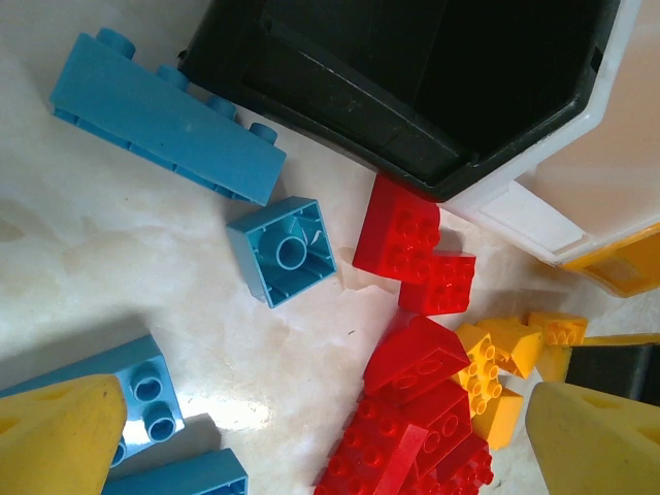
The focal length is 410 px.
the upturned square blue brick near column 282, row 251 distance from the long blue brick near column 165, row 120 = 6.4 cm
distance from pixel column 78, row 419 to pixel column 410, row 291 = 16.5 cm
direct distance pixel column 385, row 285–pixel column 472, row 195 = 6.5 cm
the long blue brick near column 165, row 120 z distance from camera = 11.1 cm
distant one of the upturned square blue brick near column 282, row 251, pixel column 410, row 291 = pixel column 410, row 291
distant one of pixel column 78, row 419, pixel column 472, row 195 = pixel column 472, row 195
camera-to-pixel column 157, row 322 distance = 15.1 cm
